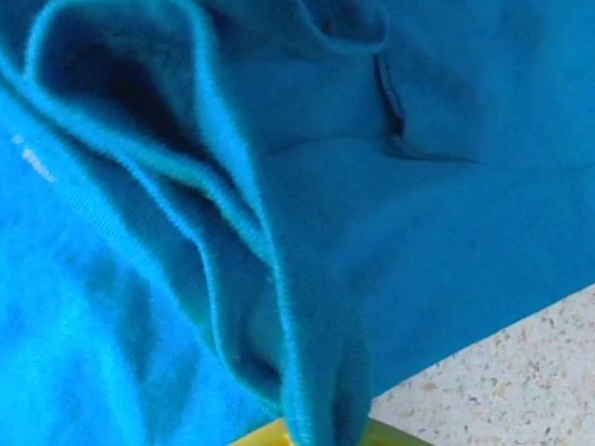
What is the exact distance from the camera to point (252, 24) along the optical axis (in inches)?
7.52

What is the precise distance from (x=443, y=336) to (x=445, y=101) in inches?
3.55

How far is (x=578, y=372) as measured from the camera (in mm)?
271

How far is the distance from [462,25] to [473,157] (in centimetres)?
5.1

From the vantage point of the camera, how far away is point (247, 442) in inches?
3.19

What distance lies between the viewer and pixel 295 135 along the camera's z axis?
0.209 meters

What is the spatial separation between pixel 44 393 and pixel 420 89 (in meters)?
0.162

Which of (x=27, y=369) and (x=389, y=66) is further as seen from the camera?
(x=389, y=66)

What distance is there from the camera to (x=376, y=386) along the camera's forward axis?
0.222 m

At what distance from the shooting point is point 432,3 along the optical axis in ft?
0.745

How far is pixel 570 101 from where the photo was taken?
0.825ft

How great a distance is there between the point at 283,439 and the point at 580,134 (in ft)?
0.729

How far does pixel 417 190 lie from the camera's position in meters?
0.225

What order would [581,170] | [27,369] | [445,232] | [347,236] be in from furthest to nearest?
[581,170] → [445,232] → [347,236] → [27,369]

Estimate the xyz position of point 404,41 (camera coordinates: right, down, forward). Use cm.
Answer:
(4.0, -6.7, 22.3)

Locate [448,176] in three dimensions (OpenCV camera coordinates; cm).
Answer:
(5.8, -1.8, 23.0)

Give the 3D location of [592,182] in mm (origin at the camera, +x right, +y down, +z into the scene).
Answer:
(129, -18, 260)

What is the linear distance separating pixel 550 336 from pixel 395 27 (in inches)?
5.92

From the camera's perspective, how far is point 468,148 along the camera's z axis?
0.232m

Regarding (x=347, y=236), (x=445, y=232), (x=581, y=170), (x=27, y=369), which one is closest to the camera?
(x=27, y=369)

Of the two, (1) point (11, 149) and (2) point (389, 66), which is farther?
(2) point (389, 66)

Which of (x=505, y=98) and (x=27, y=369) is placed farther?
(x=505, y=98)
